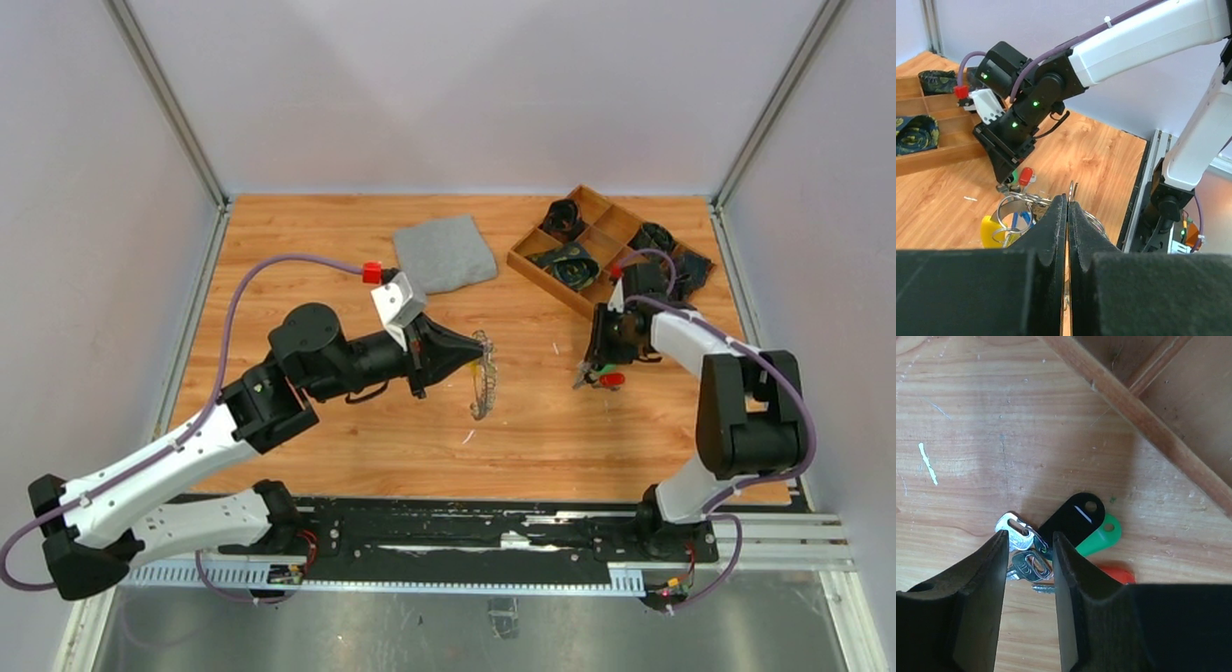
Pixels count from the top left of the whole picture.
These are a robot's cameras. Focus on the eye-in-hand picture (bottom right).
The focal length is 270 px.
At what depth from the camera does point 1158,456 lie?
133 mm

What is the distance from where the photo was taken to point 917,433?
0.484 ft

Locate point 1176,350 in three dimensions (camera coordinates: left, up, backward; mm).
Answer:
(-44, 60, -108)

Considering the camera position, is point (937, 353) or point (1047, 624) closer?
point (937, 353)

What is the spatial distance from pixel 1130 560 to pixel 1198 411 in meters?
0.09

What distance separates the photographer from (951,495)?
0.531ft

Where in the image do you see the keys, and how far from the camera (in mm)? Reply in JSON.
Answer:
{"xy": [1024, 561], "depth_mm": 172}

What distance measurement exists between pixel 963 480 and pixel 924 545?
64 mm

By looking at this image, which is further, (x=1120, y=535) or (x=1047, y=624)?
(x=1047, y=624)

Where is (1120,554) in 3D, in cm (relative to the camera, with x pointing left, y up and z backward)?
(-3.3, -2.9, -16.0)

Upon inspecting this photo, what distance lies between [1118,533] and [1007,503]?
0.213 feet

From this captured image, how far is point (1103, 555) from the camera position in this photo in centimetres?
16.2

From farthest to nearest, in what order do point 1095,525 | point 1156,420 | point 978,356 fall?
point 1095,525 → point 978,356 → point 1156,420

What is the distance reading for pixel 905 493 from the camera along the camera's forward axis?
16.7 centimetres

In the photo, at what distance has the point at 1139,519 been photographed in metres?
0.15

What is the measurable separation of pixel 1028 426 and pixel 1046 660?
18.1cm

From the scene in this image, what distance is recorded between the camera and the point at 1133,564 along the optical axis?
0.16 meters

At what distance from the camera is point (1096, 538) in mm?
154
